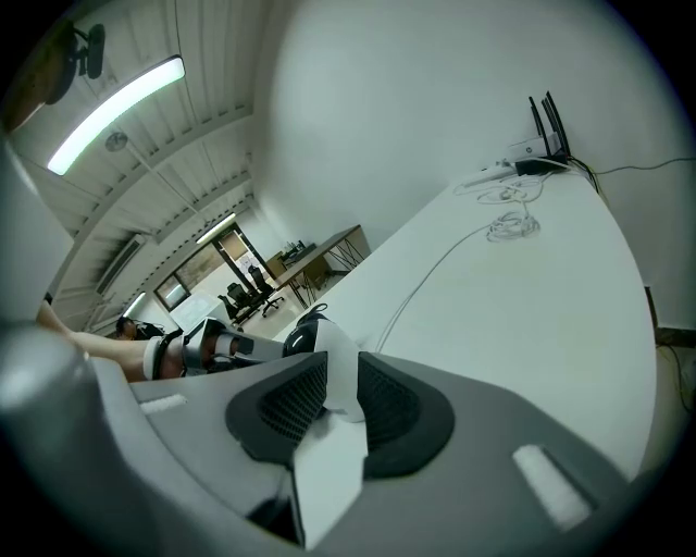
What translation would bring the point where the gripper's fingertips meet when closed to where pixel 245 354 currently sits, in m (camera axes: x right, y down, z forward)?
(-0.101, 0.034, 0.042)

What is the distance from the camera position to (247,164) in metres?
2.590

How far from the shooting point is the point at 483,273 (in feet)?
0.652

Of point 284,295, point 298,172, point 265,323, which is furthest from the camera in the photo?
point 284,295

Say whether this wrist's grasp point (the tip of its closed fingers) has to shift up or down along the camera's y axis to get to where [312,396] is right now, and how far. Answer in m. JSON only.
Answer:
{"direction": "down", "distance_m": 0.022}

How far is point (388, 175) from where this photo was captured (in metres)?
0.956

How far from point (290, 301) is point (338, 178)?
255.8 cm

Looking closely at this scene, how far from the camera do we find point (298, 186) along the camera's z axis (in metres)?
1.865

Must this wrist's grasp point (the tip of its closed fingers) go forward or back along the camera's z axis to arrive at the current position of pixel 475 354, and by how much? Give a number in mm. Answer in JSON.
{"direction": "forward", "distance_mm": 21}

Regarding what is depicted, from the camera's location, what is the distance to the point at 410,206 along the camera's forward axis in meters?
0.999

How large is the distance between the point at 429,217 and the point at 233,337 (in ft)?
2.040

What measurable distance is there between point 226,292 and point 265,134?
4.097 meters

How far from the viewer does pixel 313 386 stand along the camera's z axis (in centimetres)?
8.6

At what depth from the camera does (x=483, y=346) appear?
0.128 m

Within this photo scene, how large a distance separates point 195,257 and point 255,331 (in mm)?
2727

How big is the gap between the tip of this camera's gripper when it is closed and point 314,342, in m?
0.032

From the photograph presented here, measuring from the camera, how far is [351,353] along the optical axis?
0.135 m

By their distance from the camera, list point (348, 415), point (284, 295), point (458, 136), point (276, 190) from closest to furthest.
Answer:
point (348, 415) < point (458, 136) < point (276, 190) < point (284, 295)

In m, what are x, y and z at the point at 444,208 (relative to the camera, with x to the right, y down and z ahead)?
(0.343, -0.227, 0.505)

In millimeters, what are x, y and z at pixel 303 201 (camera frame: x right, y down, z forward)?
(-556, -932, 2015)

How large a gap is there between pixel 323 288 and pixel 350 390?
8.659 ft

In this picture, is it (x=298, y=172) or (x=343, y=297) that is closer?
(x=343, y=297)

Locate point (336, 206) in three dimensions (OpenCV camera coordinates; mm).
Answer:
(-100, -678, 1592)

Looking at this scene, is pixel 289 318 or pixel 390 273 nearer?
pixel 390 273

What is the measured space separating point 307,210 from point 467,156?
6.301 feet

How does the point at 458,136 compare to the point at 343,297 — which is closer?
the point at 343,297

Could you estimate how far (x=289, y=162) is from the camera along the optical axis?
1.642 m
